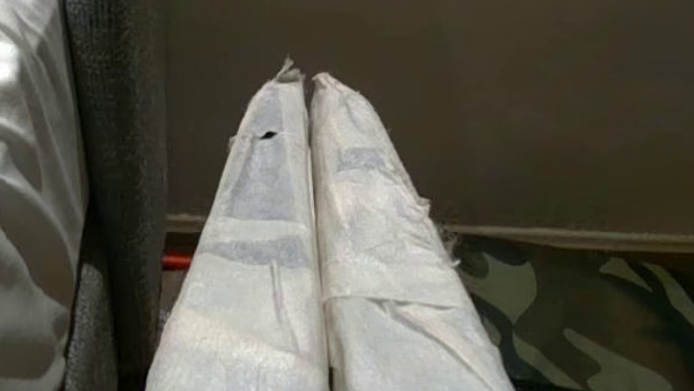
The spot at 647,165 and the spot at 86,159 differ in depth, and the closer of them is the spot at 86,159.
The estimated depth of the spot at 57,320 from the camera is 17.9 inches.
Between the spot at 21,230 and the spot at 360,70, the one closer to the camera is the spot at 21,230.
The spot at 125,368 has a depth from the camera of 29.7 inches.
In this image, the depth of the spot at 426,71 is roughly 34.1 inches.
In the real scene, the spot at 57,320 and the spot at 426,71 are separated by 21.1 inches, point to point.
